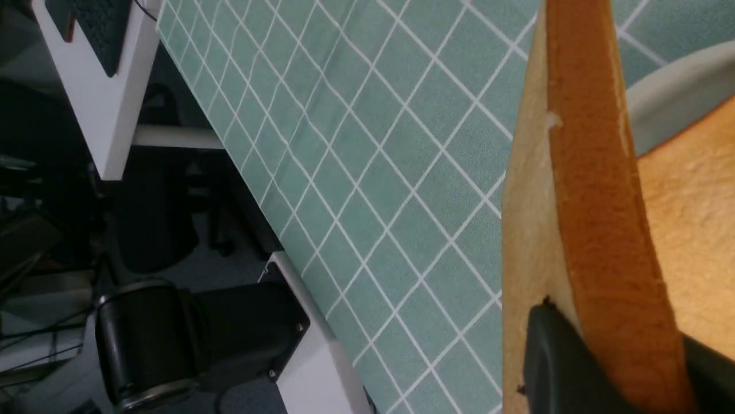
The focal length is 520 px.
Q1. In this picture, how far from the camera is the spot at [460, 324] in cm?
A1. 36.1

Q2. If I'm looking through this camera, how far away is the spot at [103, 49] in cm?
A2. 74.9

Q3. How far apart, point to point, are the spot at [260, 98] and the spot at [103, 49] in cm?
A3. 35.7

